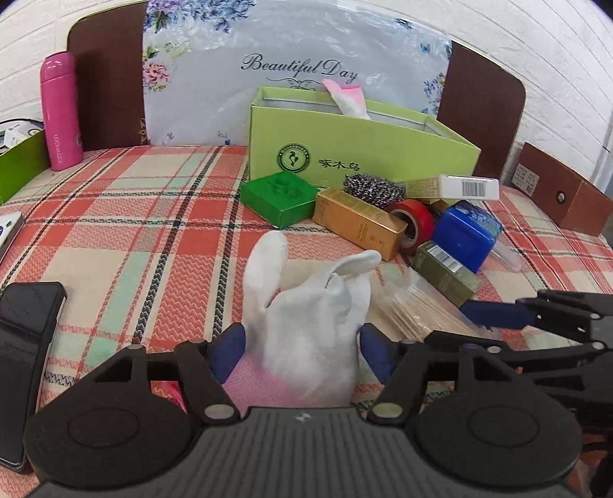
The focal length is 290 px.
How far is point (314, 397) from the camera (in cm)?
12.6
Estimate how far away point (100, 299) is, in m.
0.164
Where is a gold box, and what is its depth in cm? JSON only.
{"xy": [358, 222], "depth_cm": 23.5}
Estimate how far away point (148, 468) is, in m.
0.038
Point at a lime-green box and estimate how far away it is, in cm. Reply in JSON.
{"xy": [301, 133], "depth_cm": 27.1}
